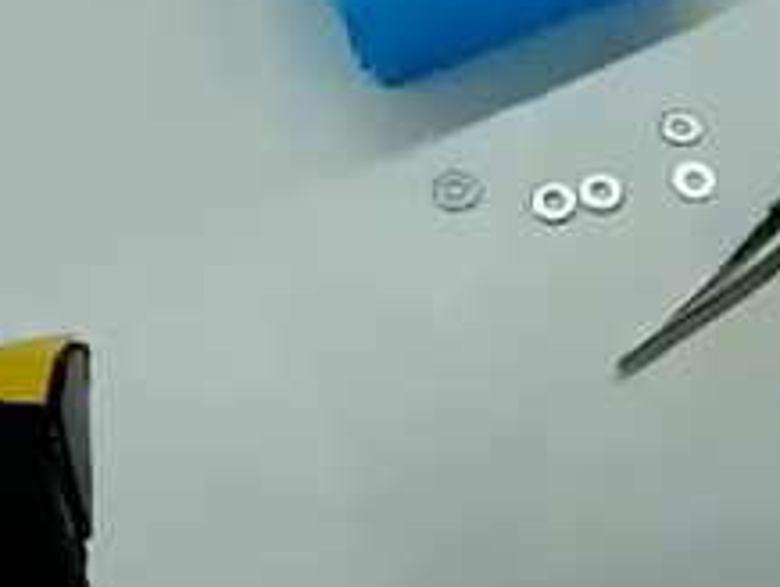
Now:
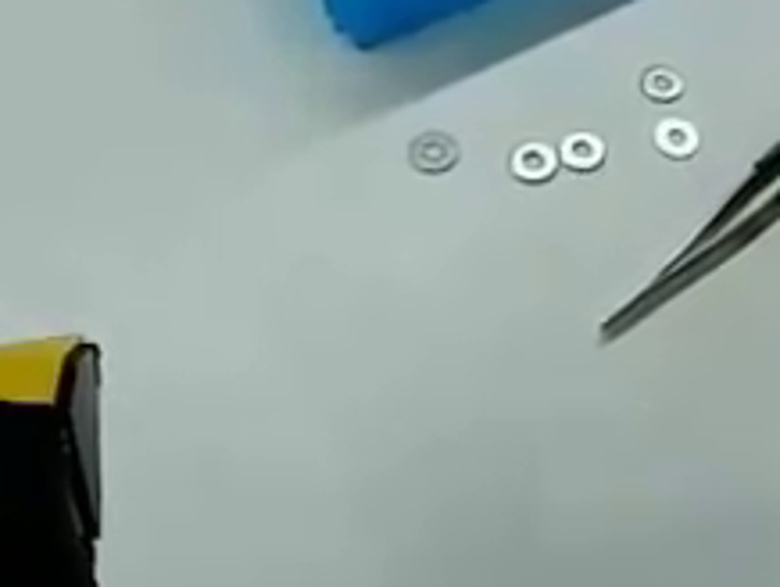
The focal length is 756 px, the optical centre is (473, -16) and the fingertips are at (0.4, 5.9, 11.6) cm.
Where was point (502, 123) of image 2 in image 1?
[524, 163]
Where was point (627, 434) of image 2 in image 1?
[640, 466]
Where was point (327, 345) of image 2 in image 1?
[345, 372]
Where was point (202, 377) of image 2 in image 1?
[217, 395]
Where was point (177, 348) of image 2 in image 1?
[193, 367]
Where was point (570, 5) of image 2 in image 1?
[592, 47]
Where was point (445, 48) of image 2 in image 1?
[468, 87]
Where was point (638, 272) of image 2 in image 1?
[654, 312]
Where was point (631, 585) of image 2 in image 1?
out of view
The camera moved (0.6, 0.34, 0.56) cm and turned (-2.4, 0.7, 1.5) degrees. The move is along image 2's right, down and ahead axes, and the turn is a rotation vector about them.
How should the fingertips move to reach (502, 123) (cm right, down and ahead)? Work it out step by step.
In image 1: (524, 163)
Lens distortion: small
With the camera's turn undone = (524, 163) rotated by (2.4, -0.7, -1.5) degrees = (519, 128)
Disparity in x = 519 - 502 = 17 px
Pixels from centre = 519 - 473 = 46 px
Depth = (focal length × move right - pixels from centre × move ahead) / disparity = (756 × 0.6 - 46 × 0.56) / 17 = (453.6 - 25.76) / 17 = 427.84 / 17 = 25.2 cm
Right of the camera = (x - centre x) × depth / focal length = (502 - 473) × 25.2 / 756 = 1.0 cm
Down from the camera = (y - centre y) × depth / focal length = (123 - (-16)) × 25.2 / 756 = 4.6 cm
From the fingertips = (right, down, depth) - fingertips = (1.0, 4.6, 25.2) - (0.4, 5.9, 11.6) = (0.6, -1.3, 13.6) cm
Is that point where the fingertips would close? no
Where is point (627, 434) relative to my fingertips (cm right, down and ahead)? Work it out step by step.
In image 1: (640, 466)
Lens distortion: too large to triangulate
Depth by eye ≈ 18.0 cm
Right of the camera ≈ 4.3 cm
Down from the camera ≈ 12.5 cm
From the fingertips = (right, down, depth) - fingertips = (4.3, 12.5, 18.0) - (0.4, 5.9, 11.6) = (3.9, 6.6, 6.4) cm
Is that point where the fingertips would close? no
